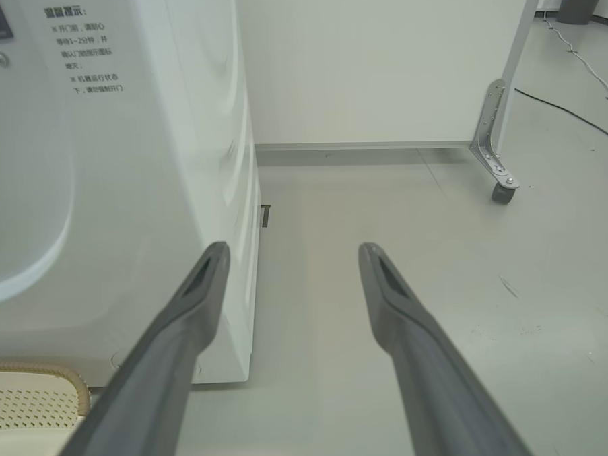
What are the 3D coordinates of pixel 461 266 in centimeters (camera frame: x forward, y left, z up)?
(65.4, -29.9, -7.3)

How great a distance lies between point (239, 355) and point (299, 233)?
365mm

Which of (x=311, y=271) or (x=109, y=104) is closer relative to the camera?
(x=109, y=104)

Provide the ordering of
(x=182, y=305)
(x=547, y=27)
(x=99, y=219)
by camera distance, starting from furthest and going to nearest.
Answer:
(x=547, y=27) → (x=99, y=219) → (x=182, y=305)

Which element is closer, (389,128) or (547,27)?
(389,128)

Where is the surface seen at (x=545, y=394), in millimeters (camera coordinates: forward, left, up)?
(465, -336, -232)

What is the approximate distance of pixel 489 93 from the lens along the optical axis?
2.595ft

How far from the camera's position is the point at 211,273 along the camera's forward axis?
92 millimetres

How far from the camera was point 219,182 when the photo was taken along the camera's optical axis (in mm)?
340

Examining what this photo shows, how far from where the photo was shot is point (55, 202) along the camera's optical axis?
0.812 feet

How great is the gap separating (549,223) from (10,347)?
966 mm

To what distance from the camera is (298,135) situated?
0.829 m

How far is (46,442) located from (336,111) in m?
0.803

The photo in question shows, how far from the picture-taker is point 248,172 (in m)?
0.603

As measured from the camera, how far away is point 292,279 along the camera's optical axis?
0.624 m

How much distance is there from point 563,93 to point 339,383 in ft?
4.811

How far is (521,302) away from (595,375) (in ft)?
0.474

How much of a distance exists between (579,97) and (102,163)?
165.0 centimetres

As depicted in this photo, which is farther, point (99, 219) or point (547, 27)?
point (547, 27)

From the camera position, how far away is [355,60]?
726 mm

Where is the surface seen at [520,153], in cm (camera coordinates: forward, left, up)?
(98.2, -60.6, 20.9)

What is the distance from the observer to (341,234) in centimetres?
72.5

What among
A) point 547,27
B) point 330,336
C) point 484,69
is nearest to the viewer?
point 330,336
